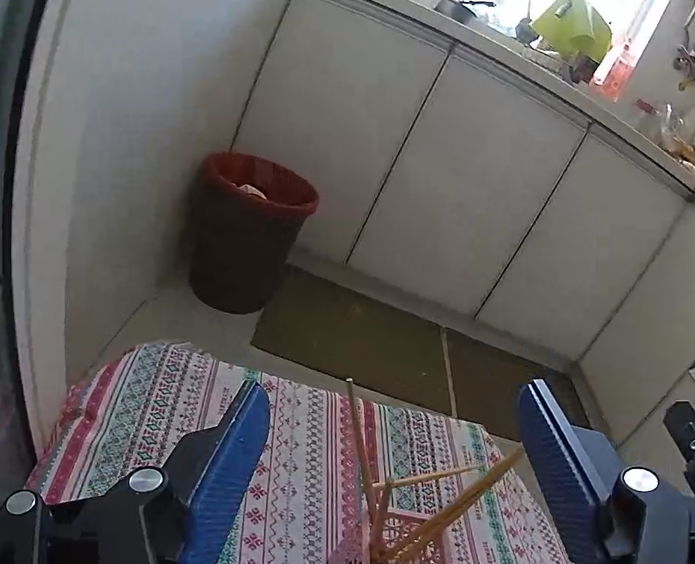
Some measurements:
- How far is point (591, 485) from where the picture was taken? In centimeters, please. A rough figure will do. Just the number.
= 8
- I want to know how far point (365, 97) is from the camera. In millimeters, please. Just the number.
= 1046
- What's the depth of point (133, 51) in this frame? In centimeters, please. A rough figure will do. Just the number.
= 47
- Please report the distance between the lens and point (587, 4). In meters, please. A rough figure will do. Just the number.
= 1.08
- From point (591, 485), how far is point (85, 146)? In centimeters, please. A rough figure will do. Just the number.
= 58
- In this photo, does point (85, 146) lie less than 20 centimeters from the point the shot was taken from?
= nope
